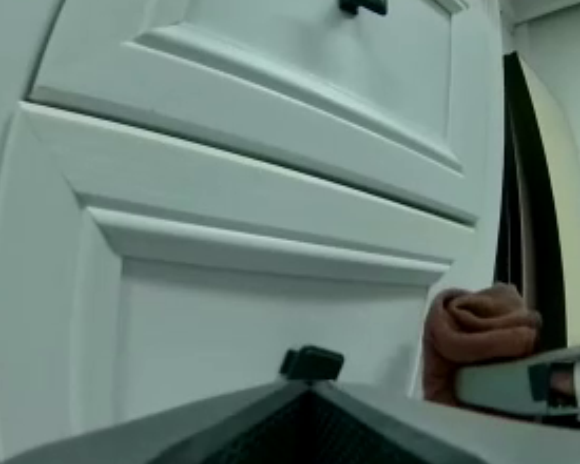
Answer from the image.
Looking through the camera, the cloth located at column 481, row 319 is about 16.5 cm away.
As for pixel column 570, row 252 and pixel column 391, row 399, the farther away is pixel column 570, row 252.
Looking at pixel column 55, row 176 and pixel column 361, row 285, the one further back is pixel column 361, row 285.
